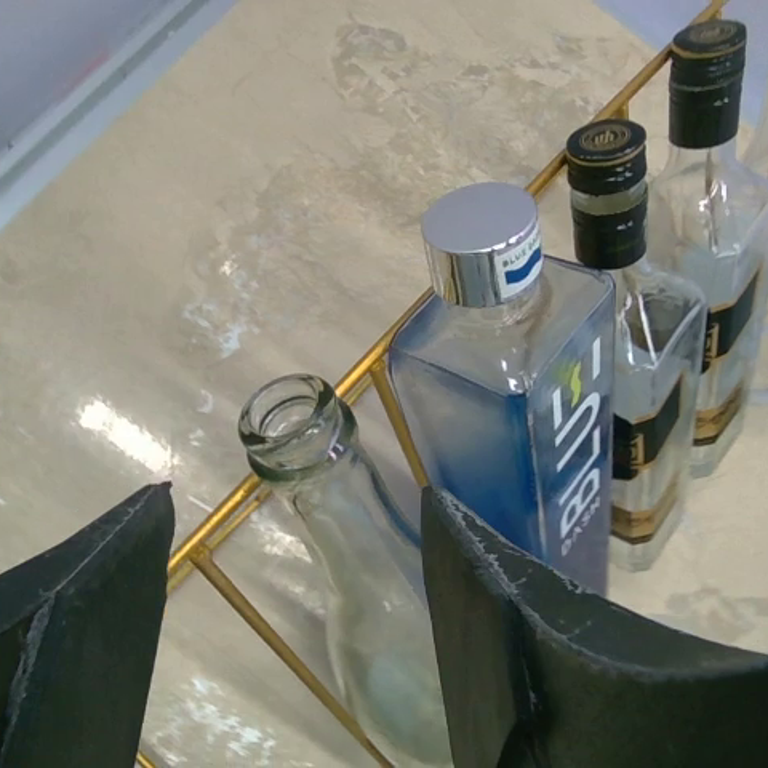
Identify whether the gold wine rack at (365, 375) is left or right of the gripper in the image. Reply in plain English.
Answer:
To grasp the gold wine rack at (365, 375), the jaws have to slide right.
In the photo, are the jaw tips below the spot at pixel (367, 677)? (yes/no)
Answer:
No.
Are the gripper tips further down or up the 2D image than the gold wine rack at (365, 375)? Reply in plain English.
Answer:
The gripper tips are further down in the 2D image.
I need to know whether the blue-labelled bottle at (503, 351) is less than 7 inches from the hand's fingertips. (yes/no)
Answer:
Yes
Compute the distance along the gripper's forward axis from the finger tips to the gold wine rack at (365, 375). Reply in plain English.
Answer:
In the pointing direction, the distance still to close between the jaws and the gold wine rack at (365, 375) is 7.6 centimetres.
